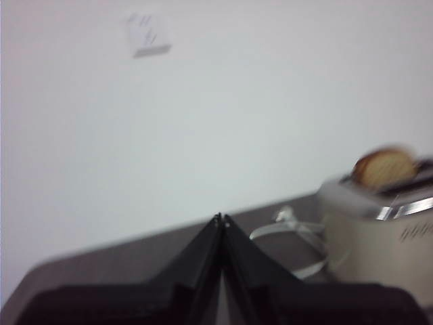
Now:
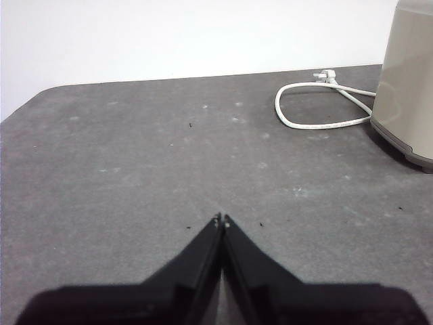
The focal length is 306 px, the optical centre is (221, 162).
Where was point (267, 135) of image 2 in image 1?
hidden
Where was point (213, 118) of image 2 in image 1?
hidden
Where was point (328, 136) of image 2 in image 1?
hidden
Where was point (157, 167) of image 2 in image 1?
out of view
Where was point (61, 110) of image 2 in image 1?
hidden
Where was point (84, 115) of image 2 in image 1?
hidden
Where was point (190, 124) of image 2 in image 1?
hidden
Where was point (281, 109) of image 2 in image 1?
hidden
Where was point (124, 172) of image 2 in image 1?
out of view
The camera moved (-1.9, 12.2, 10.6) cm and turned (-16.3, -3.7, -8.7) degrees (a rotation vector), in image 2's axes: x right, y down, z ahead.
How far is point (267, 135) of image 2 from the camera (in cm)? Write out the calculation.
In image 1: hidden, so can't triangulate
Depth ≈ 46.6 cm
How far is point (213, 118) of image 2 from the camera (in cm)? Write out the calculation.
In image 1: hidden, so can't triangulate
Depth ≈ 52.5 cm
